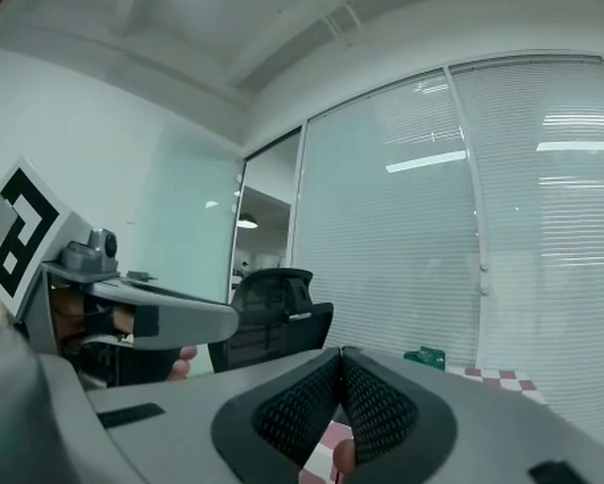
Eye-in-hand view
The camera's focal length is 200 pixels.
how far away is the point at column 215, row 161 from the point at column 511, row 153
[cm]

about 234.1 cm

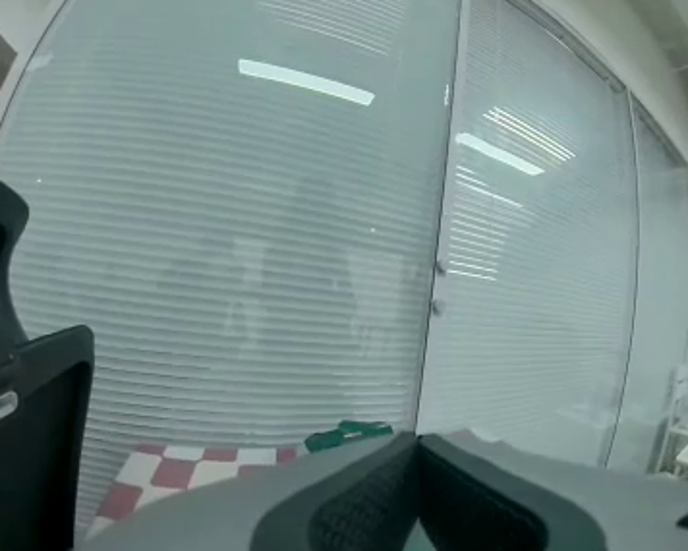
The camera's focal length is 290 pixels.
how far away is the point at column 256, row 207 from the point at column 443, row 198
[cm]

about 43.4 cm

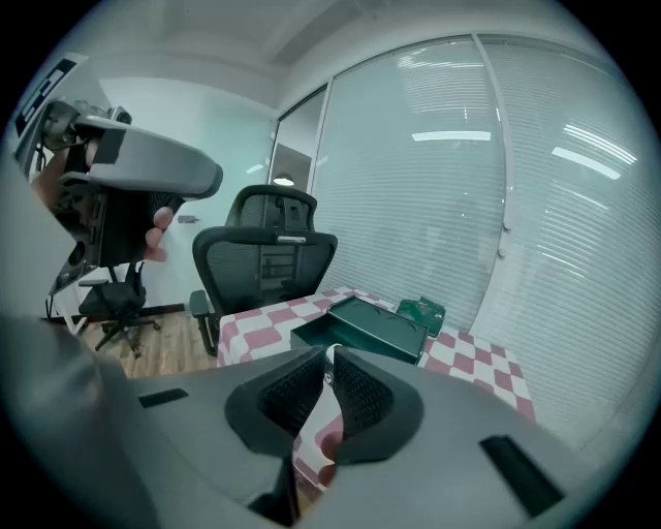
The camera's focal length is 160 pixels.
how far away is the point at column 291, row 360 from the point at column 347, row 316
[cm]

about 31.6 cm

